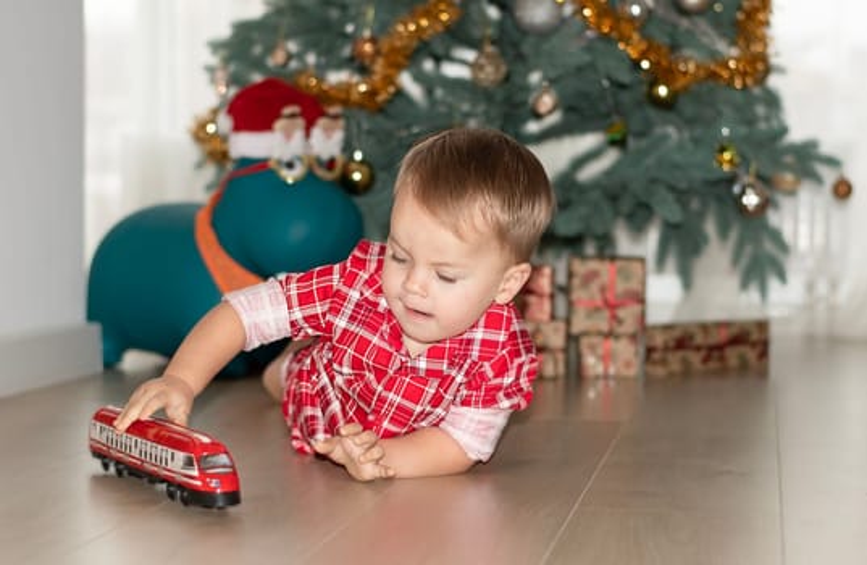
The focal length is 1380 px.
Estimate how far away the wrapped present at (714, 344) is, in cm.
265.0
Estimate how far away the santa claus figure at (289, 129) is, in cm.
242.0
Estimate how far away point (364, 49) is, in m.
2.65
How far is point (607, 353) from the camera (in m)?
2.58
